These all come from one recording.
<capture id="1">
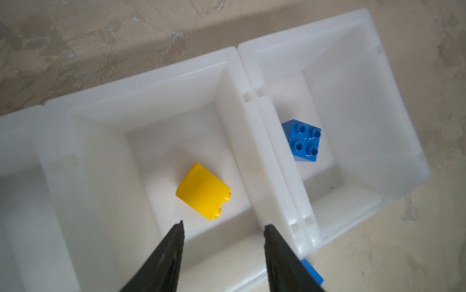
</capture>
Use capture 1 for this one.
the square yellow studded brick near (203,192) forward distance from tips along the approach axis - 0.047 m
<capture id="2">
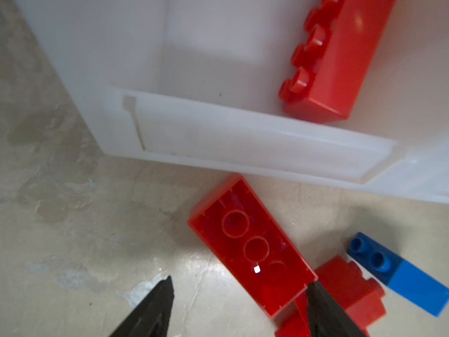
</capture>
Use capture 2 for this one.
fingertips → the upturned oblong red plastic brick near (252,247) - 0.021 m
